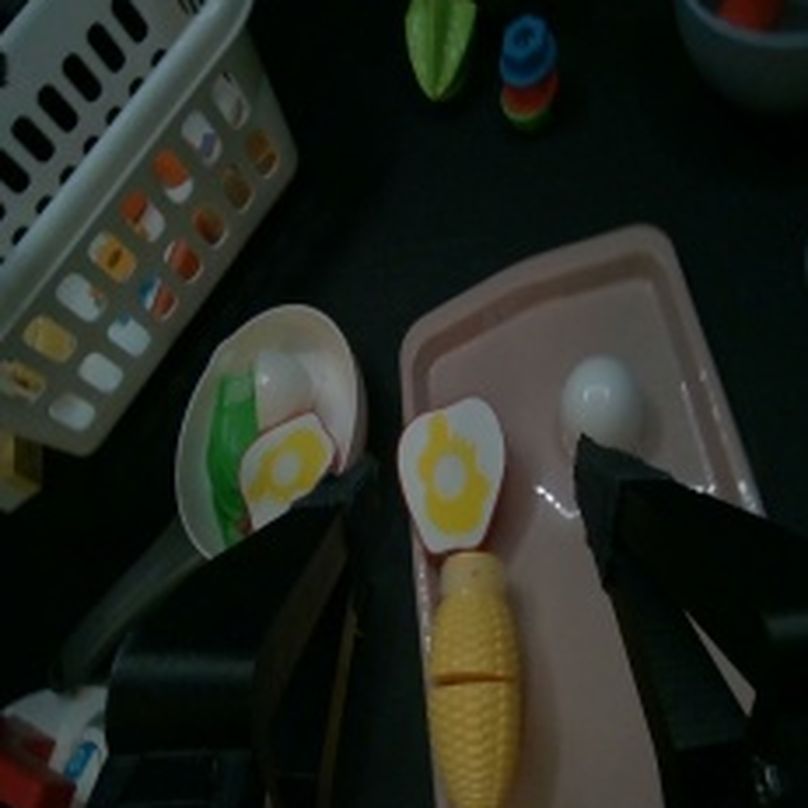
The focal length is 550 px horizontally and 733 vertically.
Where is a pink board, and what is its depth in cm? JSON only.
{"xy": [648, 348], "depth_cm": 26.7}
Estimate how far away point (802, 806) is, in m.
0.067
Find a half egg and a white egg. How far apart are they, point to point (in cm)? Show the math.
Half egg: at (452, 473), depth ~ 26.3 cm
White egg: at (610, 393), depth ~ 24.2 cm
Offset in the image plane ~ 7.5 cm
Depth offset = 26.3 - 24.2 = 2.1 cm
Straight-line distance = sqrt(offset in the image plane**2 + depth offset**2) = sqrt(7.5**2 + 2.1**2) = 7.8 cm
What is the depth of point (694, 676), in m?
0.108
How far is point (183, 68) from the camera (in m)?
0.311
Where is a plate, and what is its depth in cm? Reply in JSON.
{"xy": [218, 376], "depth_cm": 33.3}
